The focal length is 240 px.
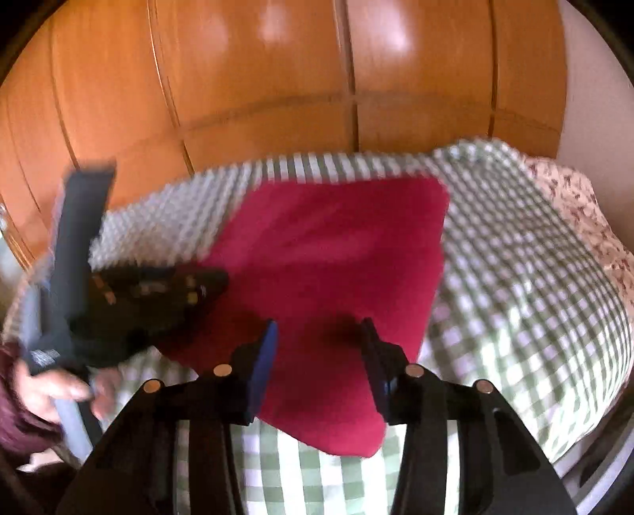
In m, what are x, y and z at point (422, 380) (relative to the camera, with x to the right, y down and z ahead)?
(0.034, 0.037, 0.065)

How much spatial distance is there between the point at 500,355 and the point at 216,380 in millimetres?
222

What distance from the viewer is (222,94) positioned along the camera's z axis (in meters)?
0.394

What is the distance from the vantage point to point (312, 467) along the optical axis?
0.125 m

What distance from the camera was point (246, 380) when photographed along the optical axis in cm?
6.9

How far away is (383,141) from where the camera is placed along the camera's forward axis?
19.78 inches

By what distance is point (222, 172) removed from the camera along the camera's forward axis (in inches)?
18.61

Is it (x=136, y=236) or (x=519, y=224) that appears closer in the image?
(x=519, y=224)

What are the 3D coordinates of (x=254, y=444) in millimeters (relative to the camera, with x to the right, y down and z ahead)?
(-45, 134, 139)

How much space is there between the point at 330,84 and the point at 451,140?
335 millimetres

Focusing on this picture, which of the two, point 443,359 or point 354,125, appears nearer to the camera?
point 443,359

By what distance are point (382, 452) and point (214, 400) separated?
0.138 metres

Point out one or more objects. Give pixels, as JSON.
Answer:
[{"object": "garment", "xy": [337, 254]}, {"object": "floral fabric", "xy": [587, 222]}]

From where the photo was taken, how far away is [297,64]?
36.7 cm

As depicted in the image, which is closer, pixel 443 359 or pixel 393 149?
pixel 443 359

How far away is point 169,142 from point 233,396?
59.5 cm

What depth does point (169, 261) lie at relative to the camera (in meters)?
0.305

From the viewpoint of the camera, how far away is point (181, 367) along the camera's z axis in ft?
0.618
